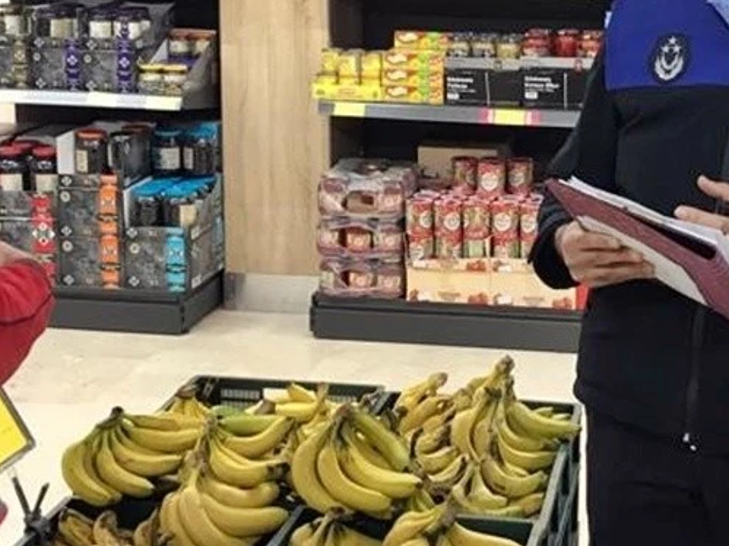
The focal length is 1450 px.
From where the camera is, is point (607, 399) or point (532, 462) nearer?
point (607, 399)

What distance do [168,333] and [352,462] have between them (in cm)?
359

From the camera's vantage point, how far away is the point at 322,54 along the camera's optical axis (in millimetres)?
5841

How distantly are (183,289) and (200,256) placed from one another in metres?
0.17

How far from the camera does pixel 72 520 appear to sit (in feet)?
8.54

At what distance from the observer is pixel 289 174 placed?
6.13m

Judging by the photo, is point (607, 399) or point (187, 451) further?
point (187, 451)

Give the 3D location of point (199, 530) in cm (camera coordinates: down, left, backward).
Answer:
(42, 26, -241)

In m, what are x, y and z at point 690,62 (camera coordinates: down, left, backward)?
(-0.32, -0.50, -2.18)

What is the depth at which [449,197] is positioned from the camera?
18.6ft

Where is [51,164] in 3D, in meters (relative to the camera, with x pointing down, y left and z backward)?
(-0.44, 1.25, -6.05)

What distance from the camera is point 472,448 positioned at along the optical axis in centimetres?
276

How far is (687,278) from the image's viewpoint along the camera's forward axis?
6.56 feet

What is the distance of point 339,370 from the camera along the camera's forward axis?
549 centimetres

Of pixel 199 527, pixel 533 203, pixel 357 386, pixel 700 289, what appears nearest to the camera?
pixel 700 289

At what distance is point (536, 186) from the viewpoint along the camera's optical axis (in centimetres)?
596

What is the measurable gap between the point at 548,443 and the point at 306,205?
3.44 meters

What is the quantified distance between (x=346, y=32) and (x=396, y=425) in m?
3.43

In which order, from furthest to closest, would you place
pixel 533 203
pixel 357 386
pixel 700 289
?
pixel 533 203 > pixel 357 386 > pixel 700 289

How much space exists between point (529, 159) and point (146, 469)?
353cm

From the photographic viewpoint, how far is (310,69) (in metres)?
5.97

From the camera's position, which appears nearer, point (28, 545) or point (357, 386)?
point (28, 545)

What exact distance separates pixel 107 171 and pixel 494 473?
146 inches
